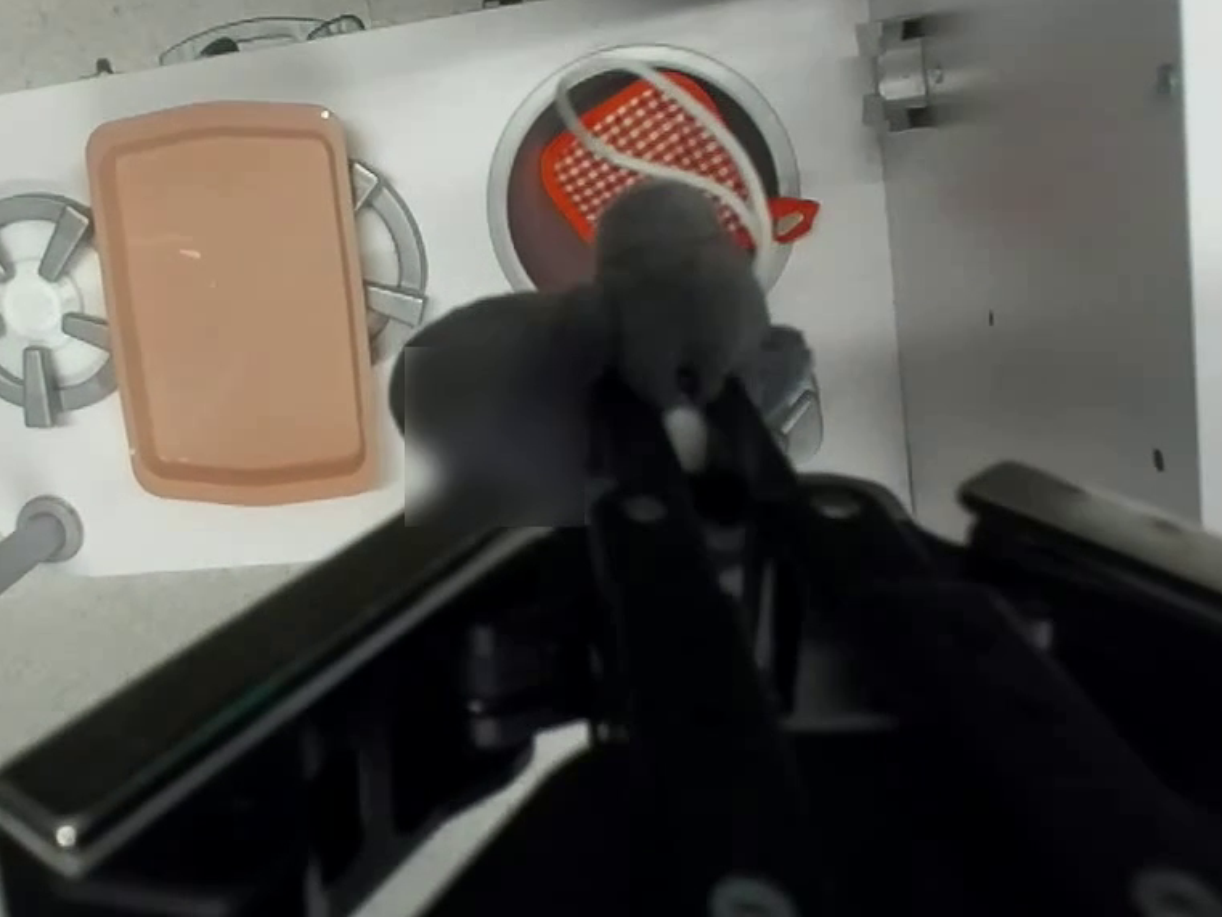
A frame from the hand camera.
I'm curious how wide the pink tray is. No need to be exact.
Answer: 15 cm.
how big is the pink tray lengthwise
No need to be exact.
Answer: 23 cm.
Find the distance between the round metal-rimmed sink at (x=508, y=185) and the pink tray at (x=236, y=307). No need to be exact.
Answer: 17 cm.
